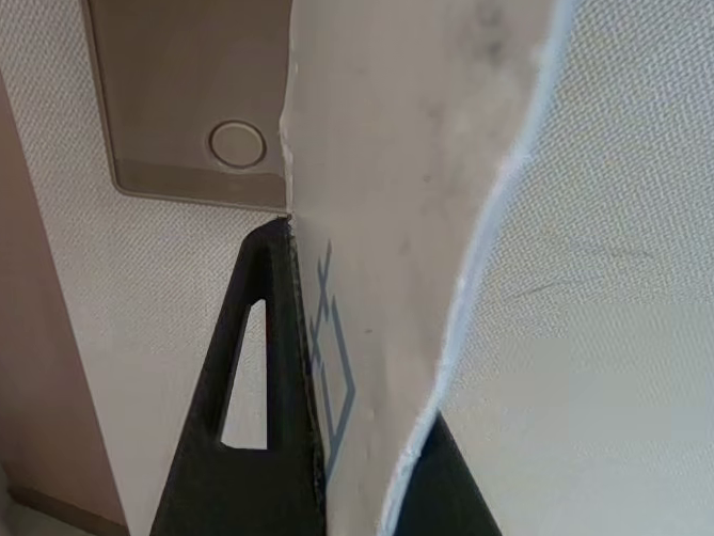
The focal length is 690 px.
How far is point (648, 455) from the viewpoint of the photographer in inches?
10.94

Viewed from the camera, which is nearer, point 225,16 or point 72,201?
point 225,16

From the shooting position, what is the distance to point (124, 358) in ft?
0.901

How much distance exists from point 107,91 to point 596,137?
0.126m

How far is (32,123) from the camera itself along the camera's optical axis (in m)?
0.198

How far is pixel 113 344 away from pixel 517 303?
15.4cm

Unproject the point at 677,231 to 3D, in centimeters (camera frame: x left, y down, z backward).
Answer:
(-8.6, -1.0, -20.9)

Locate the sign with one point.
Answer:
[398, 109]

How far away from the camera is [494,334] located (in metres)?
0.246

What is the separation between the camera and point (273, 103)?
0.168 m

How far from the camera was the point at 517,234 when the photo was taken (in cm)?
21.6

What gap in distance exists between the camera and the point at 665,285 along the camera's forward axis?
0.222m

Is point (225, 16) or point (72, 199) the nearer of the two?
point (225, 16)

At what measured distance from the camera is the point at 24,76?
0.615ft

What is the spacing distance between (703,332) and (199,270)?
6.34 inches

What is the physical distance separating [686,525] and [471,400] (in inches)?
4.32

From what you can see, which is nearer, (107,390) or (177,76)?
(177,76)

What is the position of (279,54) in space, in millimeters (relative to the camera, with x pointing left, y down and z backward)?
(18, -49, -159)
